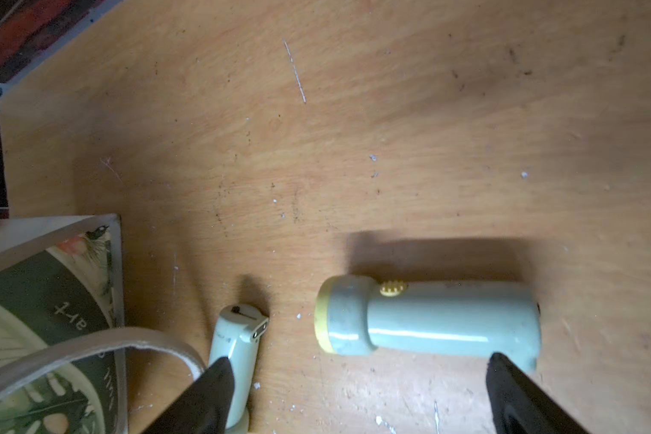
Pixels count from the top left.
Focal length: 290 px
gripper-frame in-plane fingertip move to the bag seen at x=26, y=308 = 26 centimeters to the left, then 8 centimeters down
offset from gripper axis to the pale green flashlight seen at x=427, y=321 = 4 centimeters to the right, then 3 centimeters down
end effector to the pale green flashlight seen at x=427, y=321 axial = 5 centimeters
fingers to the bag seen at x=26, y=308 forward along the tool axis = 11 centimeters
